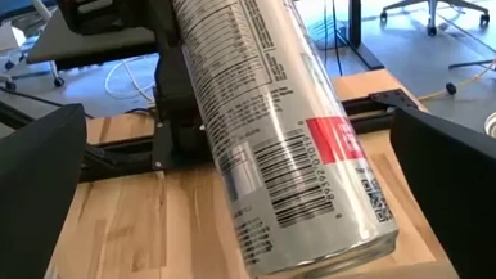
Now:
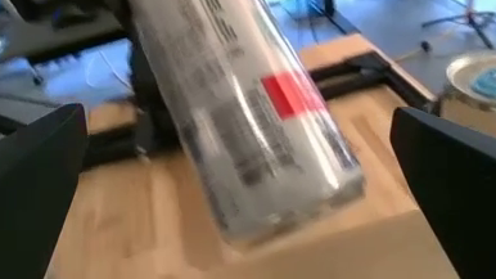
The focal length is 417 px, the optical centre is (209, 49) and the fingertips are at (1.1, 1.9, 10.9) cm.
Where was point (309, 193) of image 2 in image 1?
[343, 240]
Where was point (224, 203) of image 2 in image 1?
[256, 239]
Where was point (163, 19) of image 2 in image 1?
[213, 49]
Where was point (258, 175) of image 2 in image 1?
[294, 216]
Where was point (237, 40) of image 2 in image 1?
[286, 79]
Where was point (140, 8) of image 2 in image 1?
[190, 34]
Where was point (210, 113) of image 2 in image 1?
[250, 148]
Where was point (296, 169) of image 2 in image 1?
[332, 214]
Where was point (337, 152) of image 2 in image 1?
[373, 201]
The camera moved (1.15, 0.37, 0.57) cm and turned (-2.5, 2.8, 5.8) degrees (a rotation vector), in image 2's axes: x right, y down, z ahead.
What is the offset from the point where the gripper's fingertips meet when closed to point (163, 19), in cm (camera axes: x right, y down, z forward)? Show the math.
Match in image 1: (213, 49)
Lens distortion: small
Without the rotation = (213, 49) rotated by (2.5, -2.8, -5.8) degrees = (192, 31)
Shift in x = 192 − 163 = 29 px
Pixels from centre = 192 − 209 = -17 px
Depth = (focal length × move right − pixels from centre × move ahead) / shift = (417 × 1.15 − (-17) × 0.57) / 29 = (479.55 − (-9.69)) / 29 = 489.24 / 29 = 16.9 cm
Right of the camera = (x − centre x) × depth / focal length = (163 − 209) × 16.9 / 417 = -1.9 cm
Down from the camera = (y − centre y) × depth / focal length = (19 − 49) × 16.9 / 417 = -1.2 cm
Offset = (right, down, depth) − fingertips = (-1.9, -1.2, 16.9) − (1.1, 1.9, 10.9) = (-3.0, -3.1, 6.0) cm
Between the fingers? no
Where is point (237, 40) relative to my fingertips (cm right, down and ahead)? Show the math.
Match in image 1: (286, 79)
Lens distortion: small
Without the rotation = (286, 79) rotated by (2.5, -2.8, -5.8) degrees = (267, 54)
Shift in x = 267 − 237 = 30 px
Pixels from centre = 267 − 209 = 58 px
Depth = (focal length × move right − pixels from centre × move ahead) / shift = (417 × 1.15 − 58 × 0.57) / 30 = (479.55 − 33.06) / 30 = 446.49 / 30 = 14.9 cm
Right of the camera = (x − centre x) × depth / focal length = (237 − 209) × 14.9 / 417 = 1.0 cm
Down from the camera = (y − centre y) × depth / focal length = (40 − 49) × 14.9 / 417 = -0.3 cm
Offset = (right, down, depth) − fingertips = (1.0, -0.3, 14.9) − (1.1, 1.9, 10.9) = (-0.1, -2.2, 4.0) cm
Between the fingers? no
